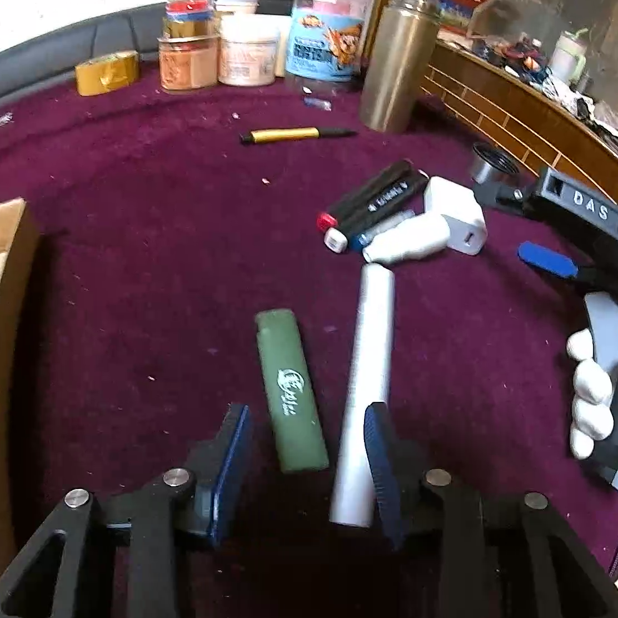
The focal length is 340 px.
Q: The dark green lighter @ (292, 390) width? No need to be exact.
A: Best guess: 2 cm.
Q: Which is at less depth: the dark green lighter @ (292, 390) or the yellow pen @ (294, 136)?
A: The dark green lighter sits closer.
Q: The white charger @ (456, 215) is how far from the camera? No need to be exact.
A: Approximately 22 cm.
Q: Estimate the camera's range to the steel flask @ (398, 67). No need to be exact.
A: 27 cm or so.
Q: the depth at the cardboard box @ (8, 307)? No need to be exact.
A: That's 13 cm.
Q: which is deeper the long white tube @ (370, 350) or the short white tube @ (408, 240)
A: The short white tube lies farther out.
